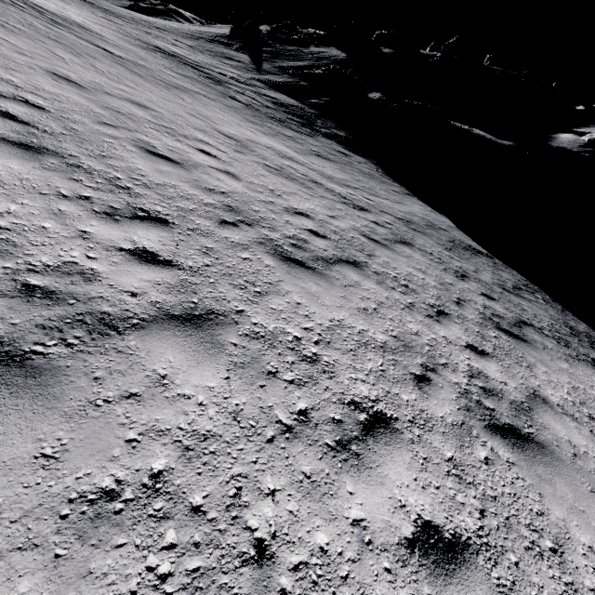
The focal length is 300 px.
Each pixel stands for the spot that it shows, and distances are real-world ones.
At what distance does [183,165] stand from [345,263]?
14.2 ft

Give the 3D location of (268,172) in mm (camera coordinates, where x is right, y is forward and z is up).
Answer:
(-942, 9570, 4023)

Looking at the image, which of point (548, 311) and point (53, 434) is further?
point (548, 311)

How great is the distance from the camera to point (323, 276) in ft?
17.8

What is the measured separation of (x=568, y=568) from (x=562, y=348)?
7.34 m

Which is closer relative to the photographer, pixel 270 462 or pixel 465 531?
pixel 270 462

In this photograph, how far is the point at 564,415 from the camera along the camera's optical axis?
5184mm

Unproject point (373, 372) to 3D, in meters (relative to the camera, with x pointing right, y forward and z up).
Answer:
(0.98, 3.84, -0.97)

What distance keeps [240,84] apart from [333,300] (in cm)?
2397

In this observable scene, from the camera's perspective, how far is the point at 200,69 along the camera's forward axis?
68.1ft

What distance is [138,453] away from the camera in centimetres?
202

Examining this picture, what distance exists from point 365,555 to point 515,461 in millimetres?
2674

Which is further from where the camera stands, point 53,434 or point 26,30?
point 26,30

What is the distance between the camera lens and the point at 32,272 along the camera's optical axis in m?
2.79

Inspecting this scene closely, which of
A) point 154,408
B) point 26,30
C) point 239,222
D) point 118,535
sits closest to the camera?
point 118,535

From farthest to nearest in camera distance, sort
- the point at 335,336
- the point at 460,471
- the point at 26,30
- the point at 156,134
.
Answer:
1. the point at 26,30
2. the point at 156,134
3. the point at 335,336
4. the point at 460,471

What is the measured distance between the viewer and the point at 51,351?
7.54 ft

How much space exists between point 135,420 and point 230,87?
901 inches

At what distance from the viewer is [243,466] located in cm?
224

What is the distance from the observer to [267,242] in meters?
5.54

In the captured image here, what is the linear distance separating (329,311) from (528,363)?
16.2 ft

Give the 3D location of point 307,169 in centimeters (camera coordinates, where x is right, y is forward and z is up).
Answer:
(41, 1239, 532)

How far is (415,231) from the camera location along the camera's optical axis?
11.8m
